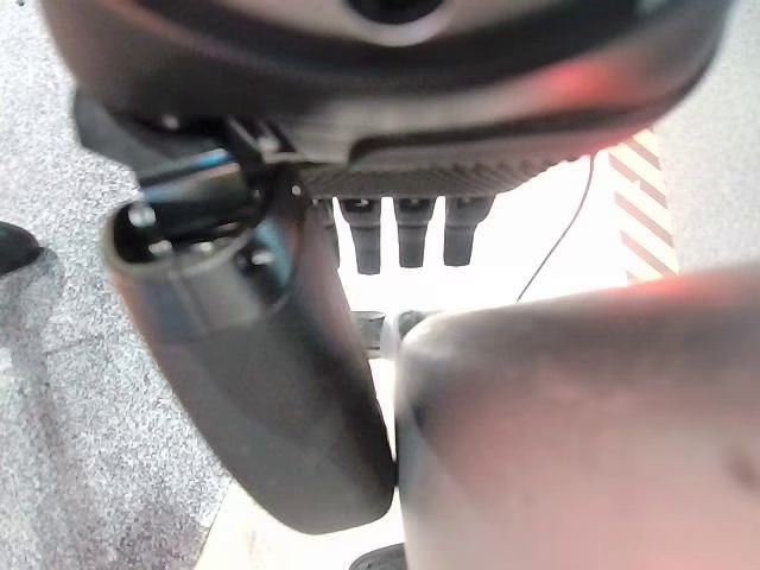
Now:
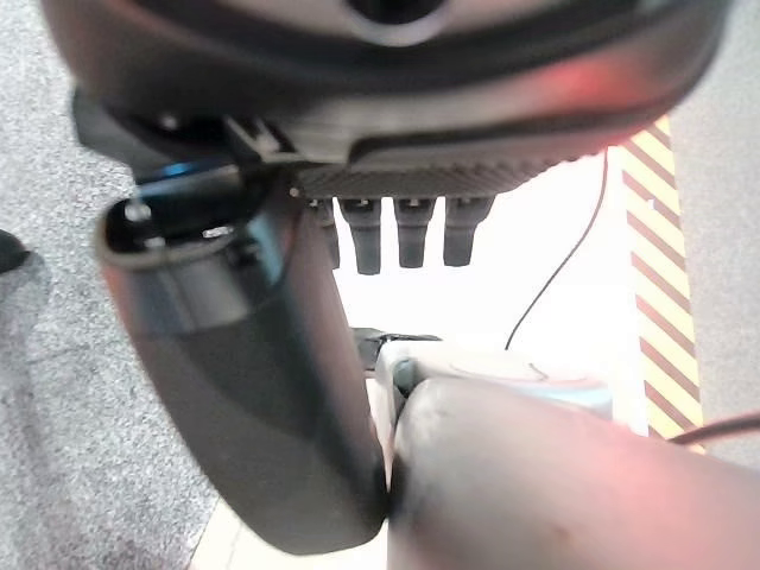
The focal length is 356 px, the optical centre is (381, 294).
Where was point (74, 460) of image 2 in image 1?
[90, 445]
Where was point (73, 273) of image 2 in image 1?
[85, 267]
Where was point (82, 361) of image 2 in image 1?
[97, 350]
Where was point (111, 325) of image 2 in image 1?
[123, 315]
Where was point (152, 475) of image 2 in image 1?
[167, 458]
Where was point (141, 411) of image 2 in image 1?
[156, 396]
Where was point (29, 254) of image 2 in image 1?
[42, 250]
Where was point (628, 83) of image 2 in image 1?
on the gripper
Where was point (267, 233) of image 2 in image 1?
moved
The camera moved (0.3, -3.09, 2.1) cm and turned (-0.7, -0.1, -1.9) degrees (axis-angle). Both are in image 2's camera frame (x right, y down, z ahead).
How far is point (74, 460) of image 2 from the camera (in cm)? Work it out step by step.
In image 1: (90, 445)
Lens distortion: small
With the camera's turn undone = (90, 445) rotated by (0.7, 0.1, 1.9) degrees = (88, 430)
Shift in y = 430 - 460 = -30 px
Pixels from centre = 430 - 294 = 136 px
Depth = (focal length * move down - pixels from centre * move ahead) / shift = (356 * (-3.09) - 136 * 2.1) / (-30) = (-1100.04 - 285.6) / (-30) = -1385.64 / (-30) = 46.2 cm
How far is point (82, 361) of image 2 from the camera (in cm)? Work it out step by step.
In image 1: (97, 350)
Lens distortion: small
With the camera's turn undone = (97, 350) rotated by (0.7, 0.1, 1.9) degrees = (97, 336)
Shift in y = 336 - 361 = -25 px
Pixels from centre = 336 - 294 = 42 px
Depth = (focal length * move down - pixels from centre * move ahead) / shift = (356 * (-3.09) - 42 * 2.1) / (-25) = (-1100.04 - 88.2) / (-25) = -1188.24 / (-25) = 47.5 cm
